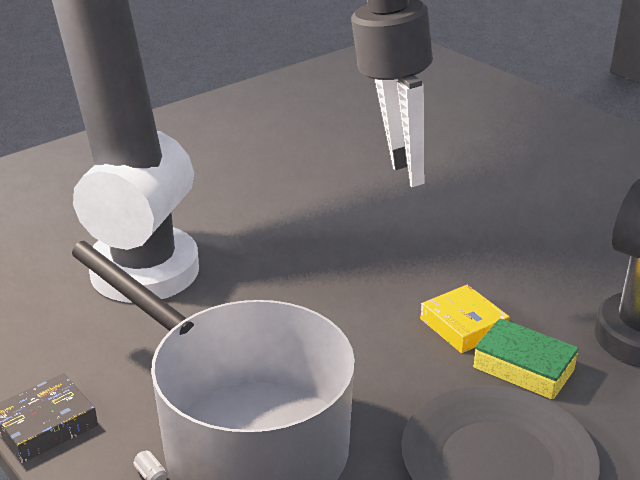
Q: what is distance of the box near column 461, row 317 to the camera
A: 116.0cm
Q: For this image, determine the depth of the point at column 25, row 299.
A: 123.2cm
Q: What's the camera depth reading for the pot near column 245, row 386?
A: 108.9cm
